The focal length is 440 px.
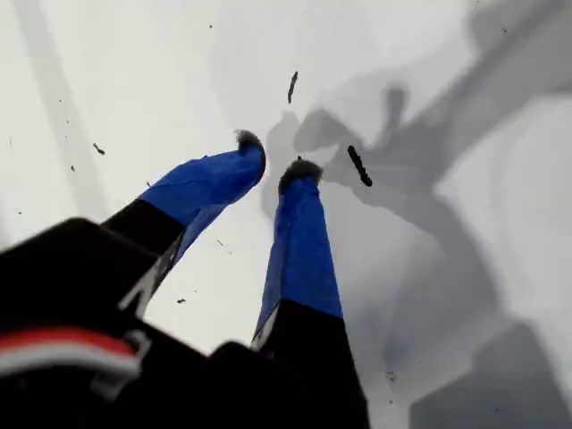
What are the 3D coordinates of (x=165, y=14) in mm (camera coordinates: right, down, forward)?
(-50, -85, 187)

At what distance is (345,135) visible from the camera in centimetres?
15.4

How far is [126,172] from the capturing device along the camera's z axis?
231 mm

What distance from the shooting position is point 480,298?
14.8cm

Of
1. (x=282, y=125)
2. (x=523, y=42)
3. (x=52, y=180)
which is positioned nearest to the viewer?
(x=523, y=42)

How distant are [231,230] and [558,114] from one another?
0.13 meters

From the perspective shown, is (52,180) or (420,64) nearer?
(420,64)

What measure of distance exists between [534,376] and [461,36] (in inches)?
4.36

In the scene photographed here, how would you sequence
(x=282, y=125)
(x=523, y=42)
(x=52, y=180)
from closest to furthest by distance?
1. (x=523, y=42)
2. (x=282, y=125)
3. (x=52, y=180)

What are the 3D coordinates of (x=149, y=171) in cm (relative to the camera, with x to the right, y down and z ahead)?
(-6.6, -2.2, 21.8)

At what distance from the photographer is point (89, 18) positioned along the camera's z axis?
0.22 meters

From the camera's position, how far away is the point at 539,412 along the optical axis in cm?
14.8

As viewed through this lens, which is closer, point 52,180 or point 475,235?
point 475,235

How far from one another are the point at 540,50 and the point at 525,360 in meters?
0.10

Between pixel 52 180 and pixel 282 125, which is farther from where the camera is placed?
pixel 52 180

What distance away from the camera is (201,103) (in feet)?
0.61

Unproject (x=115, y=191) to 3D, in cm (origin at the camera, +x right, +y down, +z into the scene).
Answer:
(-9.2, -1.3, 24.1)

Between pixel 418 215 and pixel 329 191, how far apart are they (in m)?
0.03

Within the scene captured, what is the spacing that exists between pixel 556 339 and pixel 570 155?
0.190 feet

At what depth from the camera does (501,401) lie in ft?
0.51

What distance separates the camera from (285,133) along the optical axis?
0.17 meters

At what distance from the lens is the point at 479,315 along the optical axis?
0.15 meters

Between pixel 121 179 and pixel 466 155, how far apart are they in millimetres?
174
